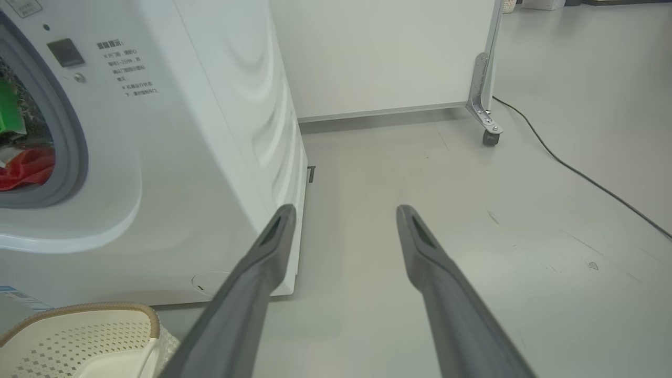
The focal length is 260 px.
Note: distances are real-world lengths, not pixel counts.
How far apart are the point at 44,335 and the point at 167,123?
0.490 m

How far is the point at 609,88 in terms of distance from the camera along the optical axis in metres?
1.032

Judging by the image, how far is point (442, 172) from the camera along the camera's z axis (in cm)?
78.1

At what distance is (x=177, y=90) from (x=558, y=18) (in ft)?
9.765

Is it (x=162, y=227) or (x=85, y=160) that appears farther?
(x=162, y=227)

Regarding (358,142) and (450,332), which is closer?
(450,332)

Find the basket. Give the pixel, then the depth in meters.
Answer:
(104, 306), 0.411 meters

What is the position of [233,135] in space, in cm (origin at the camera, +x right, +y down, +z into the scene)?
(-12.4, -9.1, 32.6)

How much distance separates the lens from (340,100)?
901 mm

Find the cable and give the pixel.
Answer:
[578, 172]

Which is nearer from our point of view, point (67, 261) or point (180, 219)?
point (180, 219)

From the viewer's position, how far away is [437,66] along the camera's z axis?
834mm

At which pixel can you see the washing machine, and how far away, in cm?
(209, 132), 27.0 cm

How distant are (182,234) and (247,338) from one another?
36.4 cm

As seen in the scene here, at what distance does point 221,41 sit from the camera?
12.35 inches

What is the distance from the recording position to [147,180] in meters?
0.297

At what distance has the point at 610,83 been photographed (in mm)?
1061

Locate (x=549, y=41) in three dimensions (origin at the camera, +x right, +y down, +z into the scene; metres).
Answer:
(1.376, -1.047, 1.541)

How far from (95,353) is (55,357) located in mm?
61

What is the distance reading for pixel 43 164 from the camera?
1.263ft

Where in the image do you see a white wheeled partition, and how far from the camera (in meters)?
(389, 52), 0.802 meters
